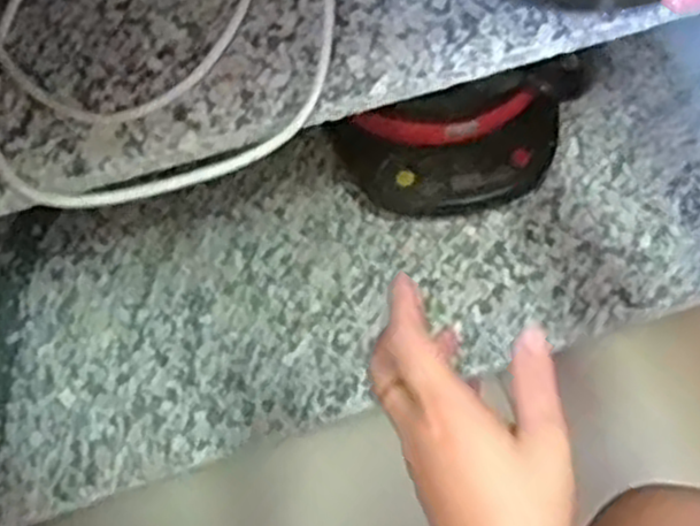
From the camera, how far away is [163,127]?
511mm

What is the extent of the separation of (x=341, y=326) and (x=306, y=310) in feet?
0.11

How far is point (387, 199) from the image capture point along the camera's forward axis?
2.521ft

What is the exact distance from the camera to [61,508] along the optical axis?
0.68 m

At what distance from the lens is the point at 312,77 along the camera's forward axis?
522mm

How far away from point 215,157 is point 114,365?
29.6 centimetres

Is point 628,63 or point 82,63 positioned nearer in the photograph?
point 82,63

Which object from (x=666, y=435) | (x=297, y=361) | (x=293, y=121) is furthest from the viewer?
(x=666, y=435)

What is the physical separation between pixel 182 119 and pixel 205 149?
23 millimetres

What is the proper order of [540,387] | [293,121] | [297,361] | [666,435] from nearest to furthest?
[540,387]
[293,121]
[297,361]
[666,435]

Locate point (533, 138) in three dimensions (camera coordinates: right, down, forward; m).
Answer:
(0.154, -0.105, 0.750)

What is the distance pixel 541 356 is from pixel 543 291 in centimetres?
37.6

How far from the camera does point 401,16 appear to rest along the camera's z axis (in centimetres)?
53.7

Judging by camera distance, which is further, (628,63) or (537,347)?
(628,63)

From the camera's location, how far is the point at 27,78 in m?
0.53

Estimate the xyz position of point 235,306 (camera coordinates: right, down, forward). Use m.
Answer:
(-0.096, 0.036, 0.757)

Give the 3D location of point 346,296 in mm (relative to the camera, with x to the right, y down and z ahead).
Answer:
(-3, 27, 755)

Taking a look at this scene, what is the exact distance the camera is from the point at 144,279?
77.1 centimetres

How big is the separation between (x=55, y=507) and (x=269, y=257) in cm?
25.7

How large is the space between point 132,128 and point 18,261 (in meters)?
0.33

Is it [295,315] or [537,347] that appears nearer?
[537,347]

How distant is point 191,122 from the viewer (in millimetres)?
511

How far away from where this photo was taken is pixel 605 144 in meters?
0.81
